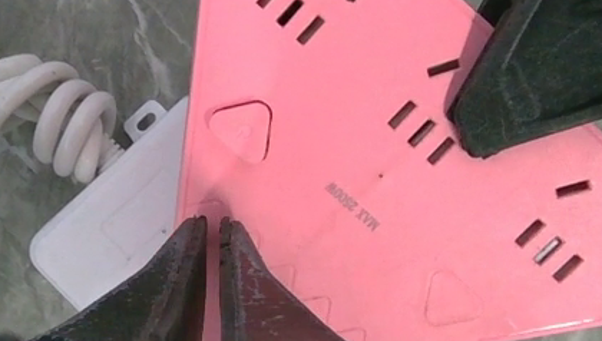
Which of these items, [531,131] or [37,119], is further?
[37,119]

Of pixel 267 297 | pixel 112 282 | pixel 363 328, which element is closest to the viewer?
pixel 267 297

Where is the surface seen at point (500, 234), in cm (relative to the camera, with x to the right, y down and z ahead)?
(4.8, 1.5, 15.7)

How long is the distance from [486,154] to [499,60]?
0.02 meters

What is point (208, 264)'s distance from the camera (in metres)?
0.15

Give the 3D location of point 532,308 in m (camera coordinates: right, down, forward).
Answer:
(0.057, 0.034, 0.161)

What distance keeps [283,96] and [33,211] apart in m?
0.12

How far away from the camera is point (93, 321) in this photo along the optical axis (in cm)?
8.3

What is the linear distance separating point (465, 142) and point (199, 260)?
67 mm

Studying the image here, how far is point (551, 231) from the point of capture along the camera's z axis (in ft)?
0.52

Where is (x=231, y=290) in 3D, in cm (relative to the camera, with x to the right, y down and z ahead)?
(-1.1, 1.9, 9.7)

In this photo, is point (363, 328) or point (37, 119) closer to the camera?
point (363, 328)

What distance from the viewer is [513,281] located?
6.28 inches

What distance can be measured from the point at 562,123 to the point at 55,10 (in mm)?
166

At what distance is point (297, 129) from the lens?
14.9 cm

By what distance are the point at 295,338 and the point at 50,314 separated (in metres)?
0.17

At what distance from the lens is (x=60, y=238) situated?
190mm

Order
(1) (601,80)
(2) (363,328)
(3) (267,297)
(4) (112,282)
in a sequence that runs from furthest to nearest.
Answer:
(4) (112,282), (2) (363,328), (1) (601,80), (3) (267,297)

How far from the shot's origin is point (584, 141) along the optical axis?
15.1 centimetres

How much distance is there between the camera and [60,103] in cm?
18.5

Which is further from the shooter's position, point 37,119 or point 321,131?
point 37,119

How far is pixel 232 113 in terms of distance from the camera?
0.15 metres

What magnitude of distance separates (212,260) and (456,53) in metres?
0.07
